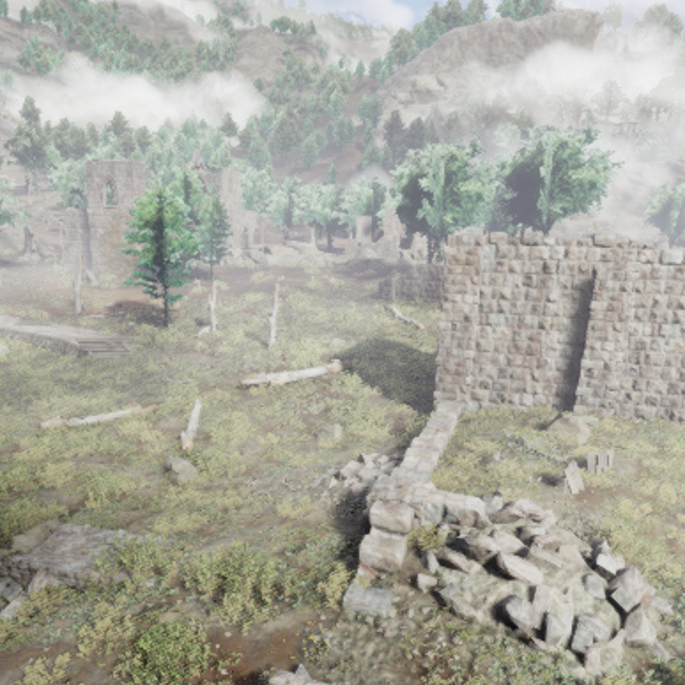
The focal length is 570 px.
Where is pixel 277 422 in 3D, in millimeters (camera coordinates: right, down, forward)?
(-2482, 3125, 21333)

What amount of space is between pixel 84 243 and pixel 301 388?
1956 inches

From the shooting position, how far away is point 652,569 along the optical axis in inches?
461

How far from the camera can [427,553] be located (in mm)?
10895

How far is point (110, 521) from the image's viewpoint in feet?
48.8

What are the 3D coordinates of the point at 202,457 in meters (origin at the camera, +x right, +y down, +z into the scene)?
(-4.66, 3.92, 18.59)

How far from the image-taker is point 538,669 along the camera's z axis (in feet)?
28.8

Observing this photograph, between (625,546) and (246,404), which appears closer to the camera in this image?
(625,546)

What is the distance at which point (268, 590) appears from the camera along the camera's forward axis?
10488 mm

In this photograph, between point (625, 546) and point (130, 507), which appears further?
point (130, 507)

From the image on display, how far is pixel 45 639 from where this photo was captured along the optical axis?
31.3ft

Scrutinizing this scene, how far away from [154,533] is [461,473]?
7.82m

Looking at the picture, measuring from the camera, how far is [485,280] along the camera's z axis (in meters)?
20.8

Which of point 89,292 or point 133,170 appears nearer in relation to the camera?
point 89,292

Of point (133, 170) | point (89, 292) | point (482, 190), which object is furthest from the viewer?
point (133, 170)

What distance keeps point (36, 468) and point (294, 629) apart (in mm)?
11639

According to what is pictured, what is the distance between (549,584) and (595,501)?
482 cm

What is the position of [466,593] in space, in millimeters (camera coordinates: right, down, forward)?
(2337, 4750, 10066)

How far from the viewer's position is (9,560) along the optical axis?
11.7 meters

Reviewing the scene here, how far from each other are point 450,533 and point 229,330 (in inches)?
1161

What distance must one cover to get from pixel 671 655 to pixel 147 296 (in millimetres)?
48744

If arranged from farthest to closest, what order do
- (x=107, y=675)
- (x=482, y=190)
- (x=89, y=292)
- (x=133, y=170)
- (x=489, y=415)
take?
1. (x=133, y=170)
2. (x=89, y=292)
3. (x=482, y=190)
4. (x=489, y=415)
5. (x=107, y=675)

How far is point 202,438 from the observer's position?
20.1 meters
